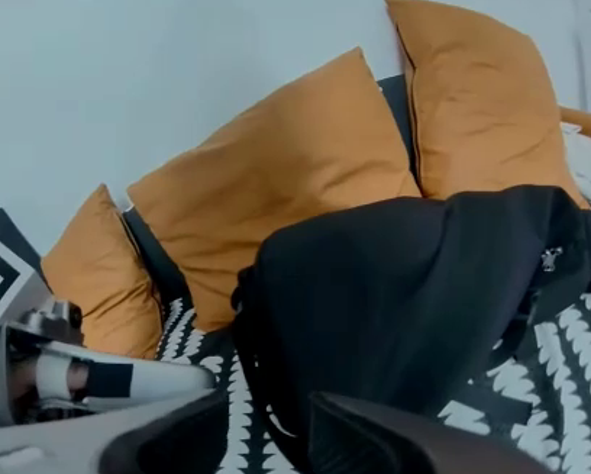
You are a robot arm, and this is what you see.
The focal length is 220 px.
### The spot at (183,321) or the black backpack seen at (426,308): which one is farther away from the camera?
The spot at (183,321).

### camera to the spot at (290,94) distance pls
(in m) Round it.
Approx. 0.34 m.

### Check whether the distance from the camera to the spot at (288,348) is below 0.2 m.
Yes.

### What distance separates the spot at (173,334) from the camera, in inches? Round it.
Approx. 17 in.

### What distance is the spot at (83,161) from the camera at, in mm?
Approx. 458 mm.

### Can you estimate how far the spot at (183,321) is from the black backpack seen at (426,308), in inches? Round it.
Approx. 20 in.

